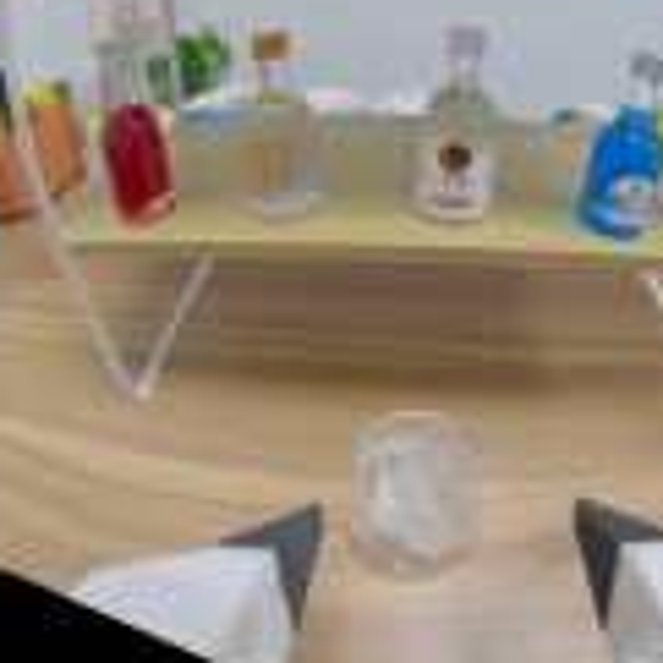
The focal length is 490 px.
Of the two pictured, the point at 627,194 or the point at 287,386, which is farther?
the point at 287,386

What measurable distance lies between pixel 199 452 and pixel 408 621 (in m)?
0.188

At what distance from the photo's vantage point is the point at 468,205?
224 millimetres

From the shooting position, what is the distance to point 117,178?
247 millimetres

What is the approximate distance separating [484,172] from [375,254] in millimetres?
68

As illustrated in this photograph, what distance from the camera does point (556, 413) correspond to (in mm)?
329

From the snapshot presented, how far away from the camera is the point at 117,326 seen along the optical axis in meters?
0.450

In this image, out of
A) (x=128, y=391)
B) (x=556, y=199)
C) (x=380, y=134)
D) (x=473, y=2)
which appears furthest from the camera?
(x=473, y=2)

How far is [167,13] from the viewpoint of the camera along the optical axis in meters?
0.328

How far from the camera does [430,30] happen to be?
1642 mm

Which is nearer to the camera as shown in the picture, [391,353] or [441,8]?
[391,353]

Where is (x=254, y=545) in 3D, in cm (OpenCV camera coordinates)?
(-2.0, 5.1, 10.6)

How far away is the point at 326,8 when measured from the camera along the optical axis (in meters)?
1.649

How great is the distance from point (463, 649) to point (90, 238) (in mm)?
321

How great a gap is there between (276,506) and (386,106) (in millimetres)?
531

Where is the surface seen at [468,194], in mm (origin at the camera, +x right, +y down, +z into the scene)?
(65, -67, 220)

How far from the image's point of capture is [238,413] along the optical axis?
364mm

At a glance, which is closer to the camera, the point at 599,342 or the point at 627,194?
the point at 627,194

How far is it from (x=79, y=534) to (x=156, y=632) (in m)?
0.294

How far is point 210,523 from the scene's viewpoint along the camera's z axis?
30.0 cm

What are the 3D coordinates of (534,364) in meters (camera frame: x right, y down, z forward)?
(0.163, 0.030, 0.366)

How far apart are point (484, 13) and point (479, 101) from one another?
184.9 cm

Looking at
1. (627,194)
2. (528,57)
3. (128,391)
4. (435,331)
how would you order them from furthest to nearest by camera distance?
(528,57), (435,331), (128,391), (627,194)
